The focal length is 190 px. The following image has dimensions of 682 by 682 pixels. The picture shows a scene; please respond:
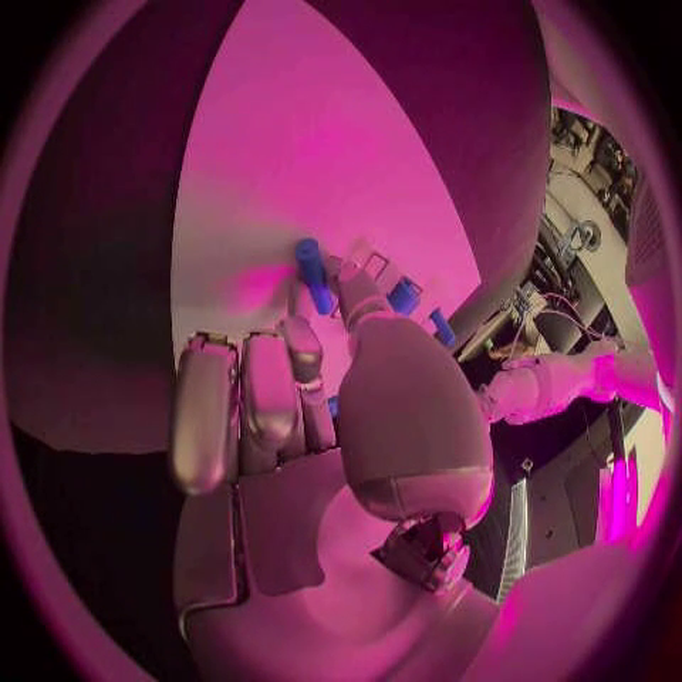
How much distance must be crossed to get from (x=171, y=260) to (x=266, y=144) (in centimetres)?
6.9

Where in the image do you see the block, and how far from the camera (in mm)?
(313, 272), 115 mm

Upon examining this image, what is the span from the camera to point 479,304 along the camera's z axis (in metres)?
0.38

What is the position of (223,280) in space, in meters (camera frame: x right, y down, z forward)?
(-0.068, -0.028, 0.101)

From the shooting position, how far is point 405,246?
0.488 feet

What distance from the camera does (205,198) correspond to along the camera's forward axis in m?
0.07

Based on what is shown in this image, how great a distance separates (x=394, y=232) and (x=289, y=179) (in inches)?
3.36

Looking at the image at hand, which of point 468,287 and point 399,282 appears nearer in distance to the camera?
point 399,282

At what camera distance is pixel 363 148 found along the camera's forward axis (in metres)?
0.08

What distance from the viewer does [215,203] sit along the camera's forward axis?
2.82 inches

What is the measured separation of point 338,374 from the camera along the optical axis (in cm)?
25.7

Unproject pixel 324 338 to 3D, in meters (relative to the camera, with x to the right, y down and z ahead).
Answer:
(-0.012, -0.001, 0.188)

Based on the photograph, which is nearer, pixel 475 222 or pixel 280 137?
pixel 280 137

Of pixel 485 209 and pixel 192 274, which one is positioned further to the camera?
pixel 485 209

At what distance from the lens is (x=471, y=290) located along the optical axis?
0.29 meters

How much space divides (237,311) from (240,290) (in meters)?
0.01

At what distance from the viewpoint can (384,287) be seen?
0.15 metres

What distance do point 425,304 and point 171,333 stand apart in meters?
0.27
